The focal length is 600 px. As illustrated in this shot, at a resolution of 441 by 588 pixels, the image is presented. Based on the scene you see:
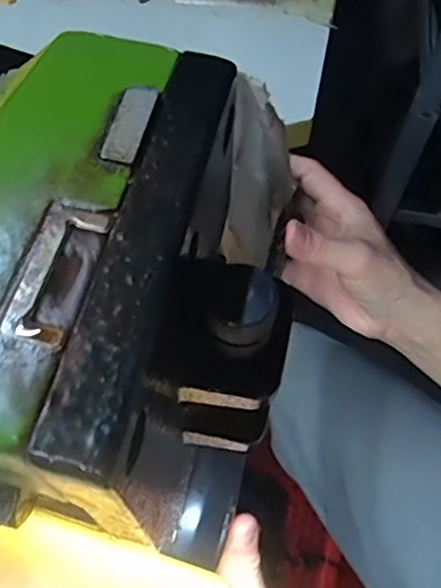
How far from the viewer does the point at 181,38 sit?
64.8 cm

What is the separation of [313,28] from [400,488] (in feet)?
1.509

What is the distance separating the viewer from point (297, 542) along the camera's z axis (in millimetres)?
1086

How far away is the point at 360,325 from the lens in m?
0.422

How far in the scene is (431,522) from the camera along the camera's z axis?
1.848 ft

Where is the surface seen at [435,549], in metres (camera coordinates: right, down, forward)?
(0.178, 0.211, 0.555)

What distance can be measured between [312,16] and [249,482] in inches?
32.88

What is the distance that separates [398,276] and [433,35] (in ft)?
2.105

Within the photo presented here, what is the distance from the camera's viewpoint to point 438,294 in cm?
40.3

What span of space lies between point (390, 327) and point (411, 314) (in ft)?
0.057

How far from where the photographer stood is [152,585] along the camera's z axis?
13.3 centimetres

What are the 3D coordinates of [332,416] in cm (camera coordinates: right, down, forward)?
(10.4, 11.4, 60.4)

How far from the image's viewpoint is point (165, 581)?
13.5cm

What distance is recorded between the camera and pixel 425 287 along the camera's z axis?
402mm

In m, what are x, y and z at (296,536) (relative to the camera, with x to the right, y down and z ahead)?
(0.124, 0.407, 1.096)

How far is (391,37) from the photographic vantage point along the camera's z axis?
118.8 centimetres
